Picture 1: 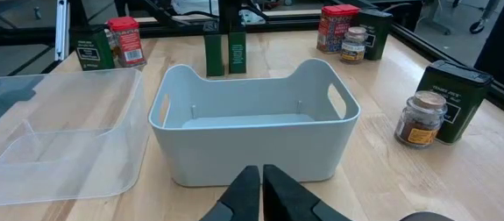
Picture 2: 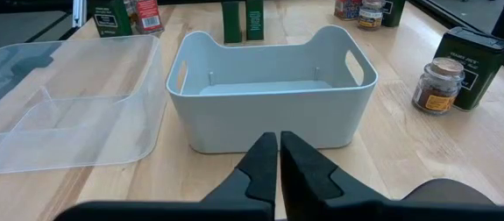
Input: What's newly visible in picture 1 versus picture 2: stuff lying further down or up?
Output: up
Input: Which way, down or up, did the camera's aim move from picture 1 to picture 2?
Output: down
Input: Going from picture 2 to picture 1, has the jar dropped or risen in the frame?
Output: dropped
